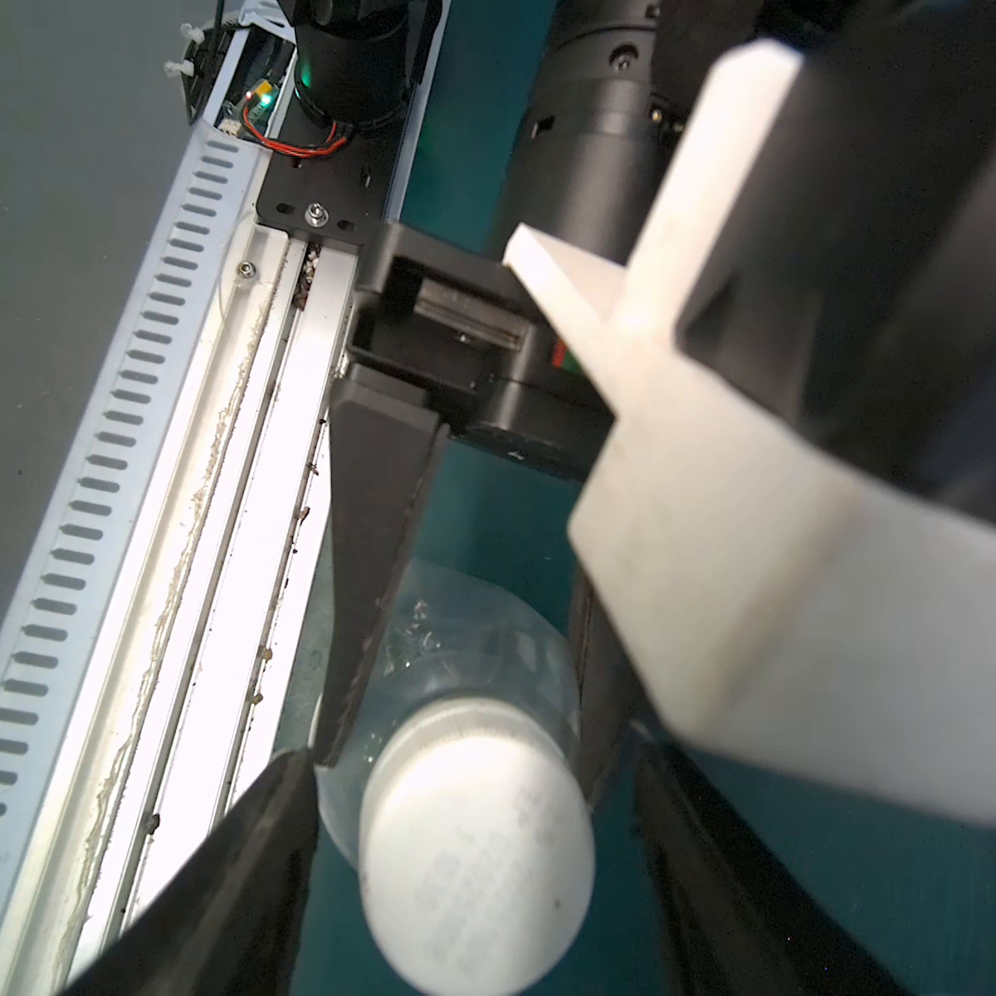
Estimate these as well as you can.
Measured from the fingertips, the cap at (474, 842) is 0.4 in away.
